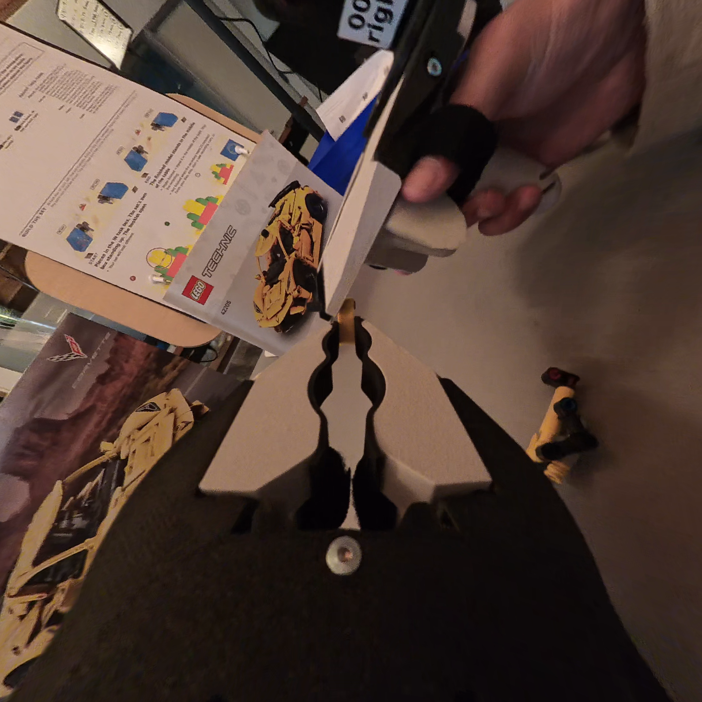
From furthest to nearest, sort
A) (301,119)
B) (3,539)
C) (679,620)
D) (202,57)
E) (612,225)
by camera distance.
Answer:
(202,57), (301,119), (3,539), (612,225), (679,620)

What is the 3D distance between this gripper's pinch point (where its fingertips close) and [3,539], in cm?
40.6

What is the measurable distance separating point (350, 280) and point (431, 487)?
9.5cm

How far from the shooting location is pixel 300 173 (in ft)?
1.388

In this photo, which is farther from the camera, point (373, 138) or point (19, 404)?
point (19, 404)

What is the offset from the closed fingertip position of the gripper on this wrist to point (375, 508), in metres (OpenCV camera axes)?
(0.017, 0.128, 0.059)

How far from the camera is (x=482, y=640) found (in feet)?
0.135

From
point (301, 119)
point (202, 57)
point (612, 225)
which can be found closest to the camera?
point (612, 225)

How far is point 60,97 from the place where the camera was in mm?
397

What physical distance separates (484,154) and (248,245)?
312mm

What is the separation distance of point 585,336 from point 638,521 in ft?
0.296

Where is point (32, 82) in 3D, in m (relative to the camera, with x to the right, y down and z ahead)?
(-0.428, -0.362, 0.396)

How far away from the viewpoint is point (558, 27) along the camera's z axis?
113mm

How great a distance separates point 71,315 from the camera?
0.337 metres

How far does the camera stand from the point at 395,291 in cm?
33.1

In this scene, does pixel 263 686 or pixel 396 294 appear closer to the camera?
pixel 263 686

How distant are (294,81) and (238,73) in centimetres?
78.4

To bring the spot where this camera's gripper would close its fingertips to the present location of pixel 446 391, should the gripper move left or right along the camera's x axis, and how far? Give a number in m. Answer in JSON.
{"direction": "right", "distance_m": 0.029}

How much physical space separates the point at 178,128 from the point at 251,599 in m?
0.566

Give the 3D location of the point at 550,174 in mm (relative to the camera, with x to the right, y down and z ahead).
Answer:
(109, -97, 162)

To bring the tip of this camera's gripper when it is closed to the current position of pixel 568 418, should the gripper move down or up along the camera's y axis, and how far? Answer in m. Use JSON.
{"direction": "down", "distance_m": 0.046}

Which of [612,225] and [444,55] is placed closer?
[444,55]

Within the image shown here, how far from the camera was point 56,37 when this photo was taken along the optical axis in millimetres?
2776

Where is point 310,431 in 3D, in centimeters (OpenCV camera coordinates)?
(-1.1, 2.1, 7.7)

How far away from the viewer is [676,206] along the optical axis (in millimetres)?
159

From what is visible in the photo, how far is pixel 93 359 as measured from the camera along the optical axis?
34.1 centimetres

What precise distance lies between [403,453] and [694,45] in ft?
0.640
